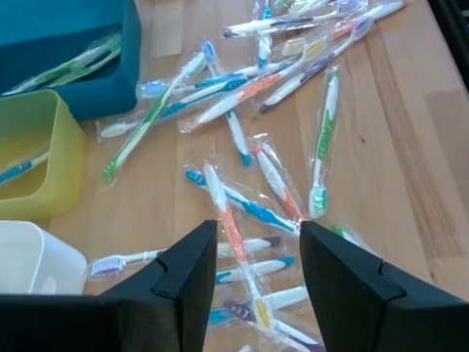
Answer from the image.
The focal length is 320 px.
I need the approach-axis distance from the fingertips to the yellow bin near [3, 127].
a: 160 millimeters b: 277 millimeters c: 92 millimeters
b: 277 millimeters
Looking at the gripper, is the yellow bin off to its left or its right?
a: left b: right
a: left
